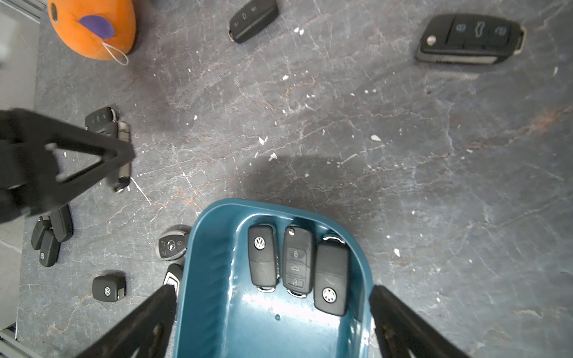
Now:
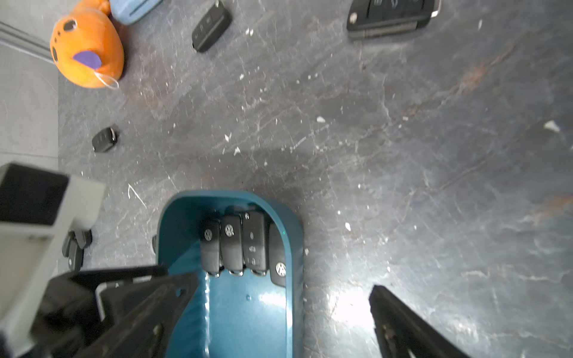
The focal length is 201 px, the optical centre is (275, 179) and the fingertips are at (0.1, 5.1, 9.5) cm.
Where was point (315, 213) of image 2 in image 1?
[360, 235]
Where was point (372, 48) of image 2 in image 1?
[440, 74]
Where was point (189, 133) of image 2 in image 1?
[215, 129]
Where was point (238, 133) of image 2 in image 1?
[276, 137]
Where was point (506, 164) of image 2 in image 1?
[569, 211]
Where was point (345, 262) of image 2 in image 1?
[391, 289]
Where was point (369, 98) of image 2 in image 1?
[432, 124]
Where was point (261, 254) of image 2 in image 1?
[305, 276]
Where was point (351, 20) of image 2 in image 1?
[428, 42]
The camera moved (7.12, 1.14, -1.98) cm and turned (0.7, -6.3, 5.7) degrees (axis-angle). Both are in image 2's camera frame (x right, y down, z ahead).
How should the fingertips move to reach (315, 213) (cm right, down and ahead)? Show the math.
Same point in image 1: (360, 235)
Lens distortion: small
Corrected for the turn = (360, 235) rotated by (-0.7, 6.3, -5.7) degrees = (393, 231)
Shift in x = 393 - 315 = 78 px
Pixels from centre = 393 - 275 = 118 px
Depth = (focal length * move right - pixels from centre * move ahead) / shift = (201 * 7.12 - 118 * (-1.98)) / 78 = (1431.12 - (-233.64)) / 78 = 1664.76 / 78 = 21.3 cm
Right of the camera: about 4.2 cm
Down from the camera: about 3.4 cm
From the fingertips = (right, down, depth) - fingertips = (4.2, 3.4, 21.3) - (0.1, 5.1, 9.5) = (4.1, -1.7, 11.8) cm
Between the fingers? no
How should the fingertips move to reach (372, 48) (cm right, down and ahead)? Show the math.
Same point in image 1: (440, 74)
Lens distortion: small
Corrected for the turn = (440, 74) rotated by (-0.7, 6.3, -5.7) degrees = (467, 48)
Shift in x = 467 - 372 = 95 px
Pixels from centre = 467 - 275 = 192 px
Depth = (focal length * move right - pixels from centre * move ahead) / shift = (201 * 7.12 - 192 * (-1.98)) / 95 = (1431.12 - (-380.16)) / 95 = 1811.28 / 95 = 19.1 cm
Right of the camera: about 9.3 cm
Down from the camera: about -11.6 cm
From the fingertips = (right, down, depth) - fingertips = (9.3, -11.6, 19.1) - (0.1, 5.1, 9.5) = (9.2, -16.7, 9.6) cm
Between the fingers? no
